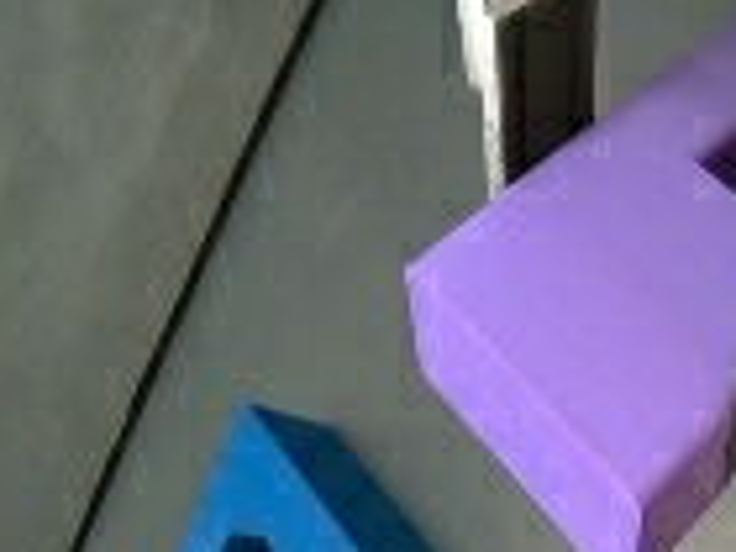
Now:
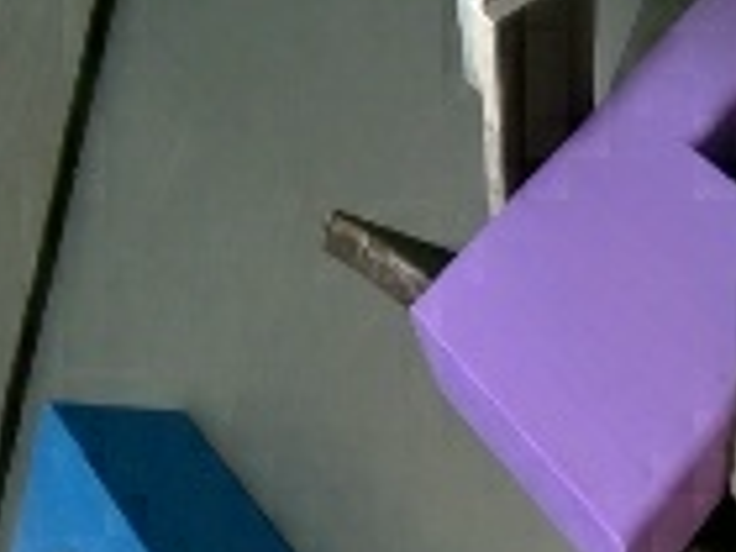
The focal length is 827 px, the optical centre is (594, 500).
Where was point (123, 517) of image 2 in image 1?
[322, 507]
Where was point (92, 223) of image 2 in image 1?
[245, 254]
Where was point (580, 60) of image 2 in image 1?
on the gripper
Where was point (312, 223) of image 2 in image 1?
hidden
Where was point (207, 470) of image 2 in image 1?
[361, 480]
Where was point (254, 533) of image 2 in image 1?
[408, 537]
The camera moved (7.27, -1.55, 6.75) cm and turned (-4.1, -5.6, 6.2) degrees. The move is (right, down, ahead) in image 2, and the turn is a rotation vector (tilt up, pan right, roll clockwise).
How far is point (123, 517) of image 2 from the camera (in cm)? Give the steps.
Match in image 1: (322, 507)
Lens distortion: small
With the camera's turn undone = (322, 507) rotated by (4.1, 5.6, -6.2) degrees = (408, 473)
Parallax in x = 408 − 123 = 285 px
Pixels from centre = 408 − 594 = -186 px
Depth = (focal length × move right − pixels from centre × move ahead) ÷ parallax = (827 × 7.27 − (-186) × 6.75) ÷ 285 = (6012.29 − (-1255.5)) ÷ 285 = 7267.79 ÷ 285 = 25.5 cm
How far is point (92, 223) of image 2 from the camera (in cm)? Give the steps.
Match in image 1: (245, 254)
Lens distortion: small, but non-square pixels can throw off triangulation
Depth ≈ 35.6 cm
